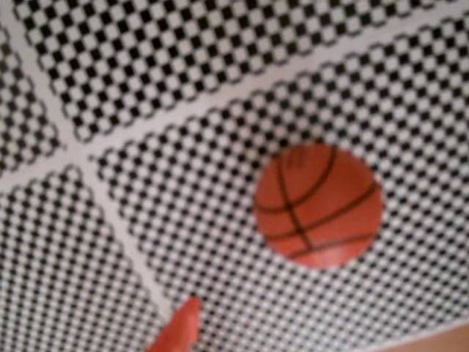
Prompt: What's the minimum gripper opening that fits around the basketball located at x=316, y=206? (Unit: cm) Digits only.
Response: 5.1

